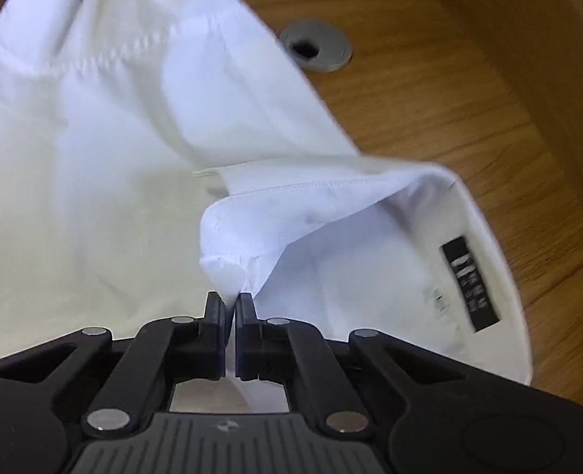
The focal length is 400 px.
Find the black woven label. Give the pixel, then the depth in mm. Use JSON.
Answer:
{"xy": [470, 285], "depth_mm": 236}

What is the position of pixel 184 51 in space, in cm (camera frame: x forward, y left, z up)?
(24.3, 6.7, 12.1)

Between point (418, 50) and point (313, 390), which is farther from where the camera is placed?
point (418, 50)

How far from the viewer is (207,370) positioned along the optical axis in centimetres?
9.5

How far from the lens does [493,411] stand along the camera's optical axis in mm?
62

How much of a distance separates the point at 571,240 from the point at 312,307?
0.773 ft

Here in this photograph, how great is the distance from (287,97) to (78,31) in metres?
0.166

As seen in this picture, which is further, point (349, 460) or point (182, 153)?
point (182, 153)

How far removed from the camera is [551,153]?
0.323 m

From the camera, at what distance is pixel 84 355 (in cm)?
7.3

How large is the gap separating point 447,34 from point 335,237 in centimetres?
26.6

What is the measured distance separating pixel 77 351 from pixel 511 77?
0.418 meters

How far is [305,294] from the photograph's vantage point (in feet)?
0.784

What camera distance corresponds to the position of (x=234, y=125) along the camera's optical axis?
25.9 cm

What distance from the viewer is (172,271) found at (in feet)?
0.739

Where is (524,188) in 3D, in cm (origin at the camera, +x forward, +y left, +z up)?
(30.1, -19.5, 3.6)

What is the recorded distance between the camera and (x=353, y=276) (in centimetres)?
24.7

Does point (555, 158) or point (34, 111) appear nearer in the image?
point (34, 111)
